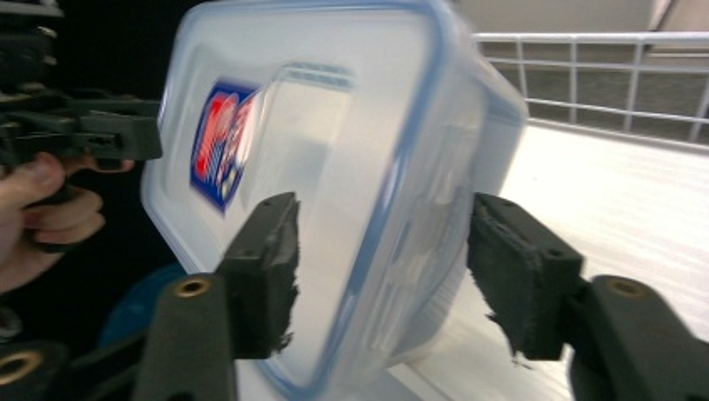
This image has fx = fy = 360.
> So how far away from us is pixel (509,221) in this picture? Answer in a sentence.
I'd estimate 86 millimetres.
> Work out how far pixel (562,269) is from the camera's viewpoint. Answer in a sentence.
The camera is 70 millimetres from pixel (562,269).
> depth from camera for pixel (116,146)
Tell me briefly.
Looks like 203 millimetres.
> Can you see whether pixel (27,191) or pixel (581,345) is farther from the camera? Answer in a sentence.
Pixel (27,191) lies farther out.
> What distance is there between pixel (562,269) and pixel (27,216)? Answer in a sentence.
My estimate is 316 millimetres.
> Between pixel (34,264) and pixel (116,146), what's the distance? Answer in a sentence.
I get 142 millimetres.
> Please estimate how far pixel (581,345) lies from pixel (509,221). Tell me briefly.
approx 29 millimetres
> camera to pixel (34,264) distance pls
Answer in a sentence.
Its depth is about 265 millimetres.
